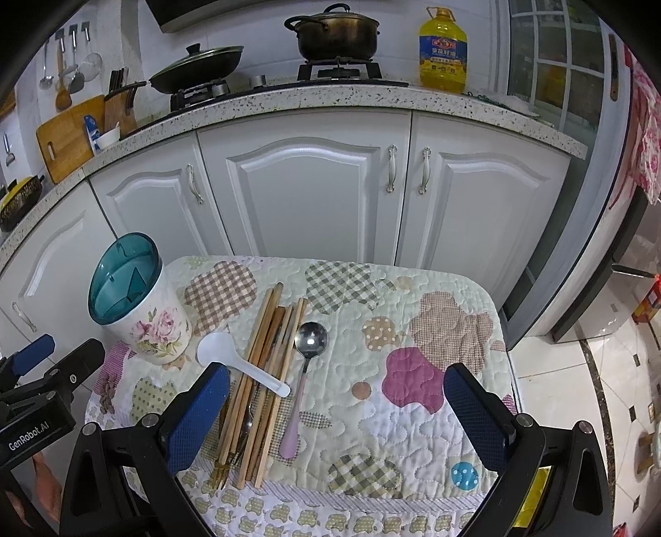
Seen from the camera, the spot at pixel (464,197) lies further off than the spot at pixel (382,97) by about 15.9 centimetres.
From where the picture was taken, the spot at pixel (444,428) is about 22.3 centimetres away.
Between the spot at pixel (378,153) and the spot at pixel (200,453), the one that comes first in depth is the spot at pixel (200,453).
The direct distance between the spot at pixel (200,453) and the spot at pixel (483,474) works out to 30.2 centimetres.
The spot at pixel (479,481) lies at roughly 17.4 centimetres from the camera.
